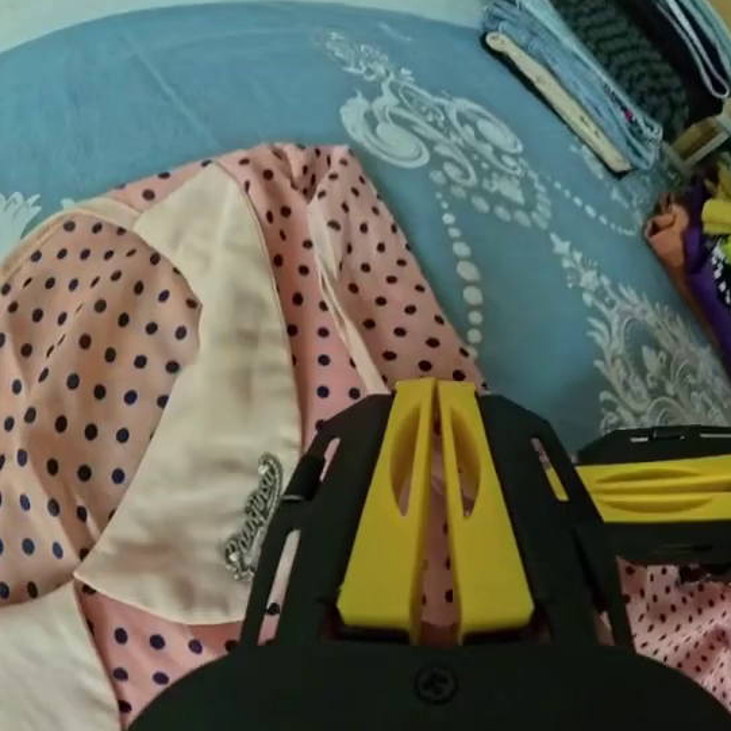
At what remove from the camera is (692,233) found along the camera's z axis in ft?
1.093

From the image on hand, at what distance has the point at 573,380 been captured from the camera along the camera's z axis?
235mm

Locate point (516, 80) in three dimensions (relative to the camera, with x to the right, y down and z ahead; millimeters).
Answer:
(215, -459, 476)

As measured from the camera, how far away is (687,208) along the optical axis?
0.375 m

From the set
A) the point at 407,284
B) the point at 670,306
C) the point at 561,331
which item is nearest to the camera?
the point at 407,284

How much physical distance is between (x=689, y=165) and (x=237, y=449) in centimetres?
118.9

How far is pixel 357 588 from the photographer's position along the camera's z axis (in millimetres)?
63

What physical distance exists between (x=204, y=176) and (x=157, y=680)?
221 mm

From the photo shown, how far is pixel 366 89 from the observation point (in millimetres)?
304

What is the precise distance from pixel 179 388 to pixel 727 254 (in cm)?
55.5

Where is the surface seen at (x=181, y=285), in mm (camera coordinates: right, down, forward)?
(-88, -38, 172)

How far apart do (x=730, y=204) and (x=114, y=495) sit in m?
0.622

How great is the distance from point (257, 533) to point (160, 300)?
11.2 cm

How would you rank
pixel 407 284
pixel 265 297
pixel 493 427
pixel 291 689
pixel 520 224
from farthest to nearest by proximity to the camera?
1. pixel 520 224
2. pixel 407 284
3. pixel 265 297
4. pixel 493 427
5. pixel 291 689

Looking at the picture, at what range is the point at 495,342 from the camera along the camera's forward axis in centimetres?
22.5

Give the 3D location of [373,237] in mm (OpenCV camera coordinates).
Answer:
(3, -72, 209)

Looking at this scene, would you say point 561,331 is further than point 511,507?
Yes

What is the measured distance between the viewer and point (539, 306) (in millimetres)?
255

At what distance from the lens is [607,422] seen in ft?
0.757

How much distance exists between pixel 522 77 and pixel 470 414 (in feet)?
2.075

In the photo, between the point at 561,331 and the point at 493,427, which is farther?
the point at 561,331

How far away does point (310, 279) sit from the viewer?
19.2 cm

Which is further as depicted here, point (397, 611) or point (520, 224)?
point (520, 224)
